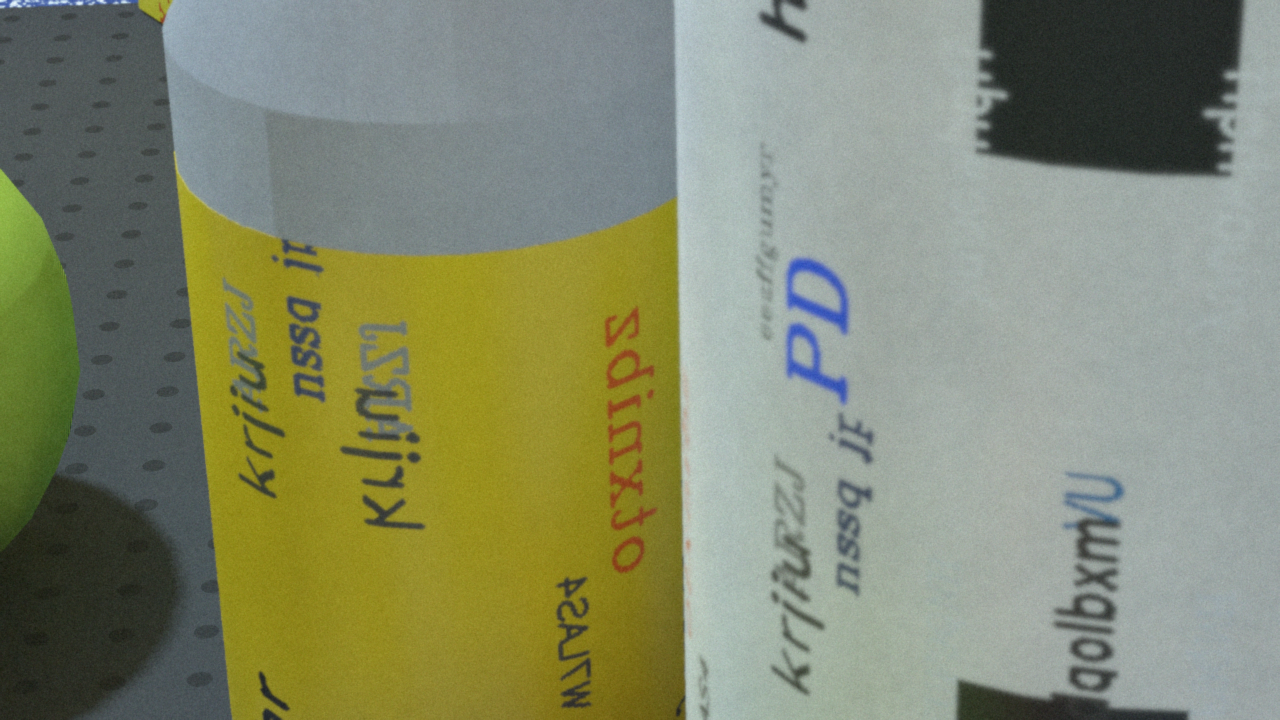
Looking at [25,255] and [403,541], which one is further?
[25,255]

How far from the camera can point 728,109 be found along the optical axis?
25.6 centimetres

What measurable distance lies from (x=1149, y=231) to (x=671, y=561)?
0.132 metres

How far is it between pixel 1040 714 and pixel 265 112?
11.3 cm

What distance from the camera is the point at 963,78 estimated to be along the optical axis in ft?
0.767

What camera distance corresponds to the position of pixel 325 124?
0.319 meters

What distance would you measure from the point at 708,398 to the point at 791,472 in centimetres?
1.5

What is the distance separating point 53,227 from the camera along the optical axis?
54.7 centimetres

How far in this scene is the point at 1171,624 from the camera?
251 millimetres

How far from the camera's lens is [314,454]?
0.340 meters

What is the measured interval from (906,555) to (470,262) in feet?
0.275

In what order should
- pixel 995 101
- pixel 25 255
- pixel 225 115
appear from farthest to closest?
pixel 25 255
pixel 225 115
pixel 995 101

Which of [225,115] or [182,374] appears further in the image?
[182,374]

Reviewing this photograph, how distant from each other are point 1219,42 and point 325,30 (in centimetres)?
12.1

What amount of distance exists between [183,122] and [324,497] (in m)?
0.045

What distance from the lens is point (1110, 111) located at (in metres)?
0.230

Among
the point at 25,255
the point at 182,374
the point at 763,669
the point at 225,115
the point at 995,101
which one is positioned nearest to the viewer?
the point at 995,101

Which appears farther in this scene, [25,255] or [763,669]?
[25,255]

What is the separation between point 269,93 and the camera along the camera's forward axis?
0.322m

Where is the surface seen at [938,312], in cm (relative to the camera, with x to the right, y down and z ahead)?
(2.4, -0.4, 24.4)

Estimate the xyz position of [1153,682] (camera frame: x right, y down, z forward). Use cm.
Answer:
(4.3, 2.7, 25.4)

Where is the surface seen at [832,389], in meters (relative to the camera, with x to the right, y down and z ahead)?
(0.016, 0.002, 0.255)

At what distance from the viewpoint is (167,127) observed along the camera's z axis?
58.5cm
